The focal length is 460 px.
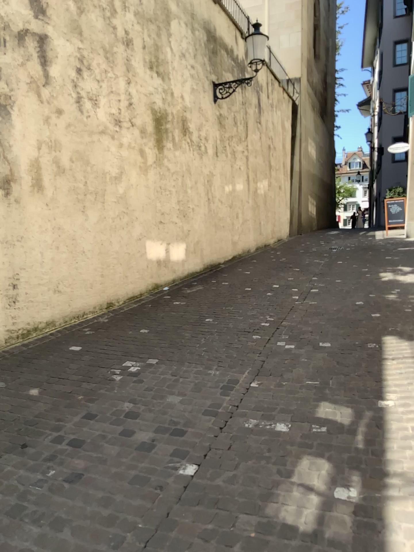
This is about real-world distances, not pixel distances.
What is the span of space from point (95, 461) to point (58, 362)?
1.73 m

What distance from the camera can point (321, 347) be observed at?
4520mm

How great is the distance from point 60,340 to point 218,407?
86.9 inches

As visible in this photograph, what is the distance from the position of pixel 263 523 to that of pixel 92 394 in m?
1.85

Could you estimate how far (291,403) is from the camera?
3.31 meters

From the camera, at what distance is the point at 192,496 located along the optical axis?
2336 millimetres

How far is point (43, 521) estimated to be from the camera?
84.8 inches

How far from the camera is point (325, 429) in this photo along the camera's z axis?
9.50 feet

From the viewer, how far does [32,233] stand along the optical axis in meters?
4.97

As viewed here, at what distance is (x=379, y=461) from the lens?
8.21ft

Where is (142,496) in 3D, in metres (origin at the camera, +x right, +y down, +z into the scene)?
(-0.34, 1.14, 2.34)

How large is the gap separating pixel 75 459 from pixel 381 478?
1.69 meters

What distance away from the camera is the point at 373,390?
134 inches

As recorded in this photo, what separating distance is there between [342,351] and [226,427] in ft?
5.79

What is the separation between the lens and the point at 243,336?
4988 millimetres

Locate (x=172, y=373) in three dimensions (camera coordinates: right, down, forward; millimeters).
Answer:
(-309, 861, 3977)

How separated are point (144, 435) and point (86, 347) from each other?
1.88 meters

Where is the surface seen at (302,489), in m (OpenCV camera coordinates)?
(0.48, 1.10, 2.32)
